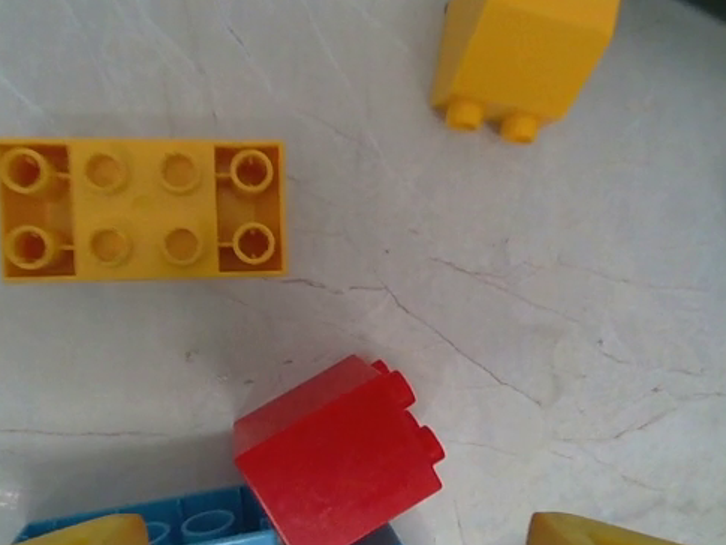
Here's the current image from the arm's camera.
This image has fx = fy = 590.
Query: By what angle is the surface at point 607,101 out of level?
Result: around 0°
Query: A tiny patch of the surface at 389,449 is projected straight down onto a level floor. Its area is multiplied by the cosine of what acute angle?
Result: around 1°
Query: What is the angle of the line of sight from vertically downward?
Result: around 13°
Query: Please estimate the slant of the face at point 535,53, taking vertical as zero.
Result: around 43°
